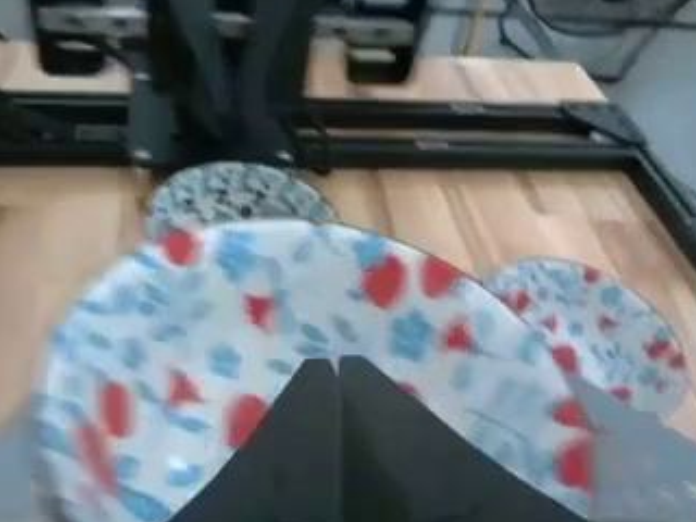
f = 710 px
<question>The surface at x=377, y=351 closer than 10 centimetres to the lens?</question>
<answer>Nope</answer>
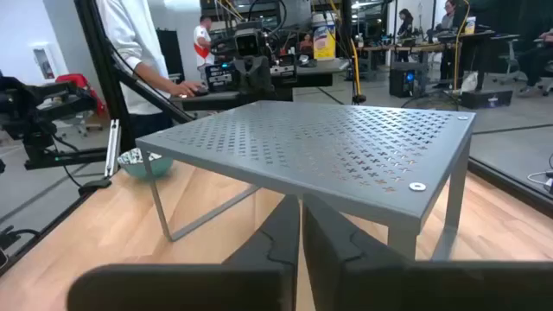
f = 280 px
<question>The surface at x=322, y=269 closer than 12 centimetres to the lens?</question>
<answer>Yep</answer>
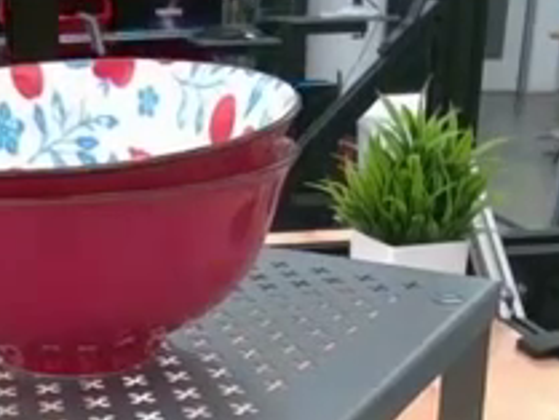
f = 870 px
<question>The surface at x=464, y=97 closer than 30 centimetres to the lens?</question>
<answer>Nope</answer>
